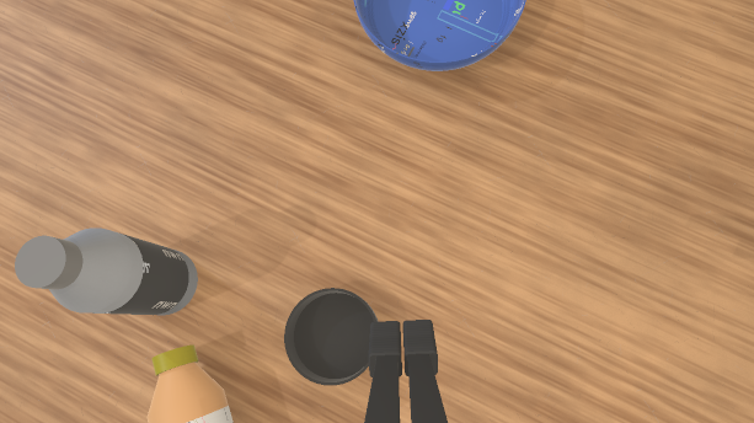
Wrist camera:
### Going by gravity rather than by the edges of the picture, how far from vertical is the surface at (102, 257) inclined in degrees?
31 deg

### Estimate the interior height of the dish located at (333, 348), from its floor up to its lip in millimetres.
17 millimeters

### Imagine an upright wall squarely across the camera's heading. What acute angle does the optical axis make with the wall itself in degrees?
15 deg

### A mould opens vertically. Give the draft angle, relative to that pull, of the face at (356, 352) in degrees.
90 deg

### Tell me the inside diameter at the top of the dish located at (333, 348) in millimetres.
69 millimeters

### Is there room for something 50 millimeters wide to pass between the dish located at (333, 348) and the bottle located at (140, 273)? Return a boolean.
true

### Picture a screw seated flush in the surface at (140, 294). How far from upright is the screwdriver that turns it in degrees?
90 deg

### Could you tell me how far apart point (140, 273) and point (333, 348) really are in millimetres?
149 millimeters

